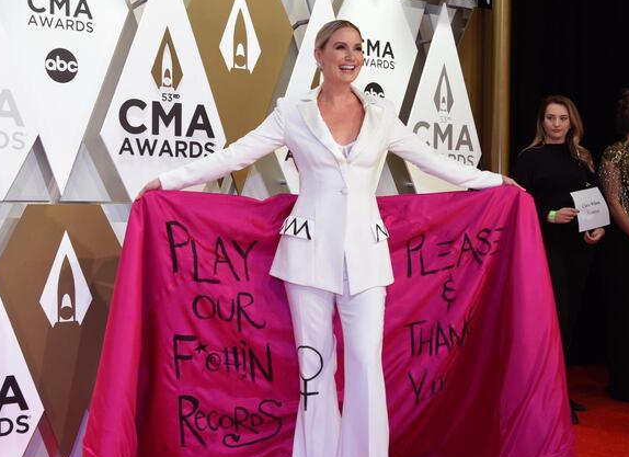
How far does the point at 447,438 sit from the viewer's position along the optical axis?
3408mm

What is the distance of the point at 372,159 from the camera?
296 cm

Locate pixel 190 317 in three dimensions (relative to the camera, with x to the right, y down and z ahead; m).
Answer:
(-0.45, 0.32, 3.15)

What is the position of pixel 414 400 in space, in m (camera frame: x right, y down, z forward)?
(0.39, 0.66, 3.38)

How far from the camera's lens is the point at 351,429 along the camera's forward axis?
9.28 ft

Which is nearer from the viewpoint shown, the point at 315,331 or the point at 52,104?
the point at 315,331

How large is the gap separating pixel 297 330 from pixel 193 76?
1.34 m

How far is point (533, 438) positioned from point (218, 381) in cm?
114

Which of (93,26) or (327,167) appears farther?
(93,26)

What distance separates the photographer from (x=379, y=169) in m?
3.07

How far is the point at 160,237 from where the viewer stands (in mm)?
3103

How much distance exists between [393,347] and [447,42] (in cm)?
187

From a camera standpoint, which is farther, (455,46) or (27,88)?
(455,46)

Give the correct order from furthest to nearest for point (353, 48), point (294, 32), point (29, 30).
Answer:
point (294, 32) → point (29, 30) → point (353, 48)

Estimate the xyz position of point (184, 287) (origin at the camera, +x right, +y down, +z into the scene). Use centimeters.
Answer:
(-46, 21, 315)

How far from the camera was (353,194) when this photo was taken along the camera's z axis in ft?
9.51

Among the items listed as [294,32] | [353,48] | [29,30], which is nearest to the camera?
[353,48]

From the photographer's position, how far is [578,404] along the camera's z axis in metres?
4.57

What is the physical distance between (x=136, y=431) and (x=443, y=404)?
1.17 m

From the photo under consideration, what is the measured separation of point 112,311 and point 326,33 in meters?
1.19

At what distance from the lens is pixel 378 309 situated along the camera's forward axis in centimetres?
289

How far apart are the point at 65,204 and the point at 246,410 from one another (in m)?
1.12

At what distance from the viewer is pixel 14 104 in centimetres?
341
